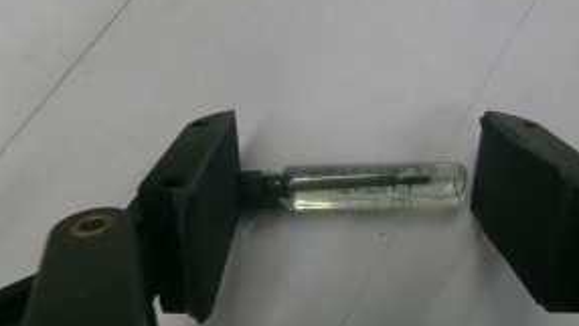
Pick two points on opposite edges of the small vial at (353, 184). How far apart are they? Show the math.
Actual span ≈ 1.0 cm
Edges: (353, 166), (354, 208)
Apparent span = √((354 − 353)² + (208 − 166)²) = 42 px
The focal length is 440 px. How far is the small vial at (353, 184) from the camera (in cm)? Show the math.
Distance from the camera = focal length × actual span ÷ apparent span = 440 × 1.0 ÷ 42 = 10.5 cm
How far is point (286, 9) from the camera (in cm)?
11.9
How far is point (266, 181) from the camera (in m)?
0.100
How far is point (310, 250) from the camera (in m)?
0.104
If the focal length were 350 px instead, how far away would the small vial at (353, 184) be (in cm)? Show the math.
Distance from the camera = focal length × actual span ÷ apparent span = 350 × 1.0 ÷ 42 = 8.3 cm
